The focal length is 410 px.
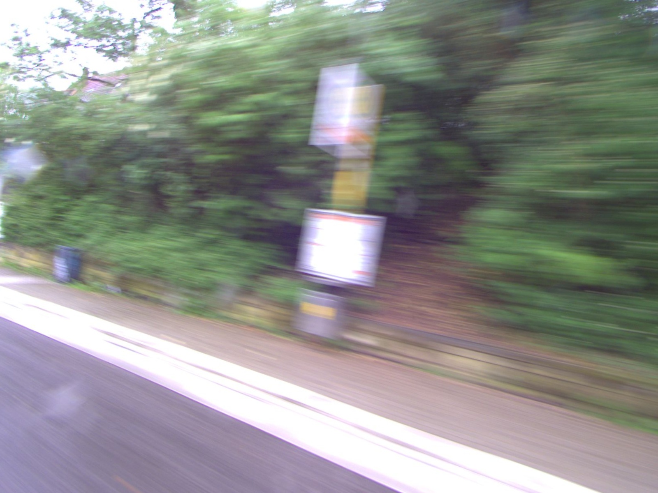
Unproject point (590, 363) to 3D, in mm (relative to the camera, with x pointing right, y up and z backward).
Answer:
(2743, -1188, -4289)

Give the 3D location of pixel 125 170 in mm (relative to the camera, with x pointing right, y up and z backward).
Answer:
(-5047, 1816, -9997)

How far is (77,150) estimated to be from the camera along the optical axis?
984 cm

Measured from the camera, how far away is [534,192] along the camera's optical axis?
5.79 metres

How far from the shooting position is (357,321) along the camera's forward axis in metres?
5.60

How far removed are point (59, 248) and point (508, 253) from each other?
10088mm

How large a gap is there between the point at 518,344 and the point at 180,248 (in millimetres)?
6101

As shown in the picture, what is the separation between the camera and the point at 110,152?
8.68 m

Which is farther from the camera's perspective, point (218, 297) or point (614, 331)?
point (218, 297)

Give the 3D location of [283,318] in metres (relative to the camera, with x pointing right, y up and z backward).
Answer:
(-0.71, -1.07, -6.19)

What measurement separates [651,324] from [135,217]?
903 cm

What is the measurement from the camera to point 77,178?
10064 mm

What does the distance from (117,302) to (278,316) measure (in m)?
3.12

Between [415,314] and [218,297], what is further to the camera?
[218,297]

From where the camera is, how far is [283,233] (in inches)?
322

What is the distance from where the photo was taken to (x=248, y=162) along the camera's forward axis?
22.5ft

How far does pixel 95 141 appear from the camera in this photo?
8454mm

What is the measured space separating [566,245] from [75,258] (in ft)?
30.4

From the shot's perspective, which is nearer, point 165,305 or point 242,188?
point 165,305

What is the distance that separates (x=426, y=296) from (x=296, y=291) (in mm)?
1959

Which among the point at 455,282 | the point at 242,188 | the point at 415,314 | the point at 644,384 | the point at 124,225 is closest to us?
the point at 644,384

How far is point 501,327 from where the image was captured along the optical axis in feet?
17.1

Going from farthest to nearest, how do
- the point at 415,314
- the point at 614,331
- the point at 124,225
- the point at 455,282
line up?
the point at 124,225, the point at 455,282, the point at 415,314, the point at 614,331
